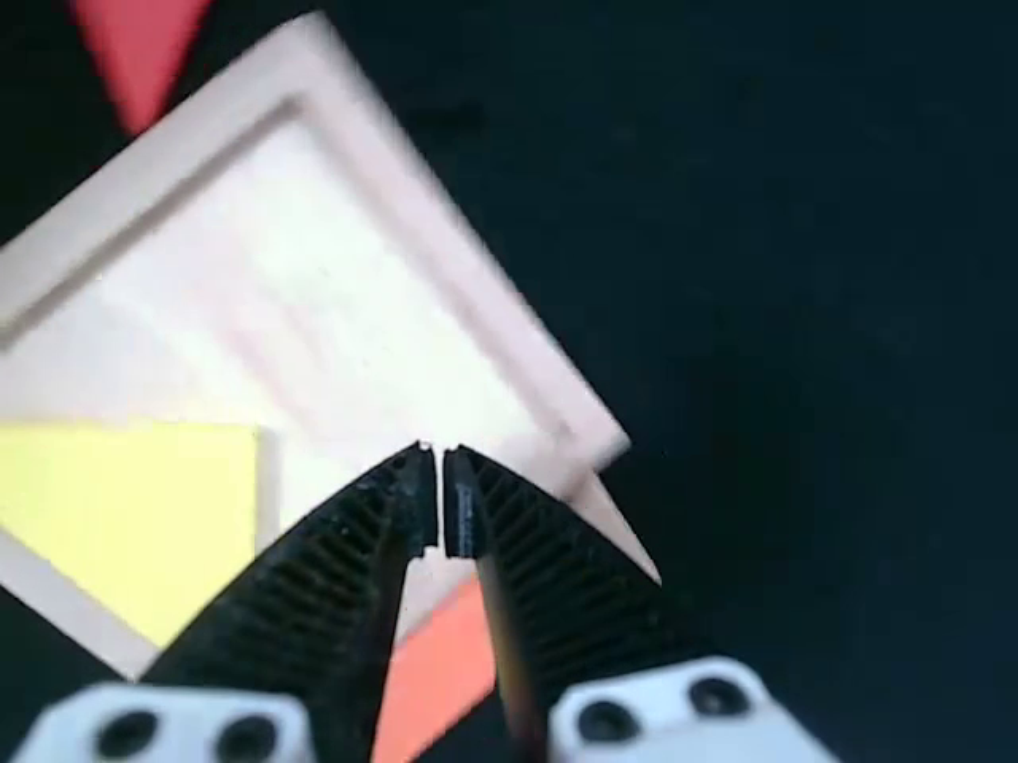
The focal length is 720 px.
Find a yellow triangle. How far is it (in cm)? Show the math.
Location: (134, 515)
Edge pixels: (130, 426), (130, 627)
Span in pixels = 627 - 426 = 201 px
Actual span ~ 4.5 cm
Depth = focal length * actual span / span in pixels = 720 * 4.5 / 201 = 16.1 cm
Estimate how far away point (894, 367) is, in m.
0.200
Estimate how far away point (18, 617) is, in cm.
15.4
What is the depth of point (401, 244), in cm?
15.9
